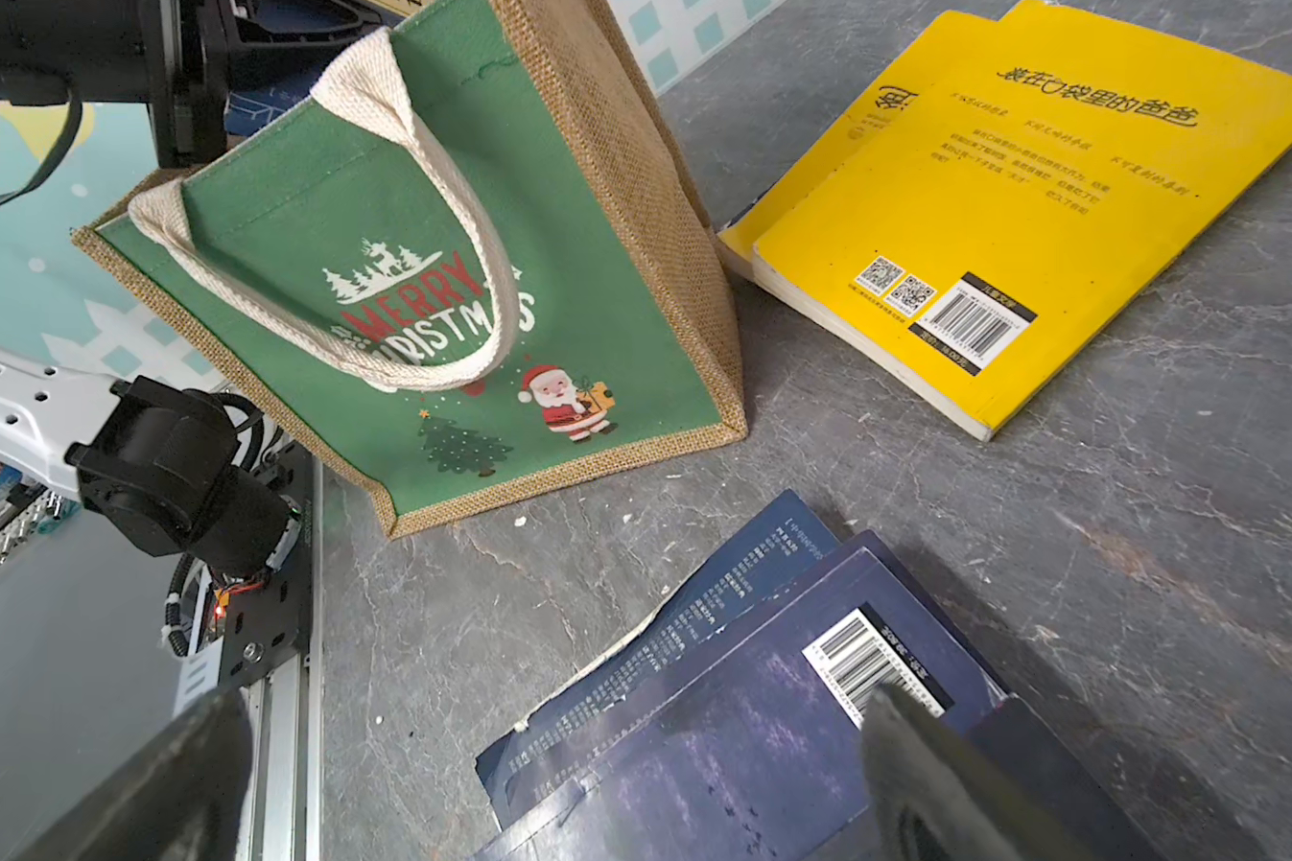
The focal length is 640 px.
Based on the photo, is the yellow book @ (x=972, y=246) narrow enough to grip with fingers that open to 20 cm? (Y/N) Y
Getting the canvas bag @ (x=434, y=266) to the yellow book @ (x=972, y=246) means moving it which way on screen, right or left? right
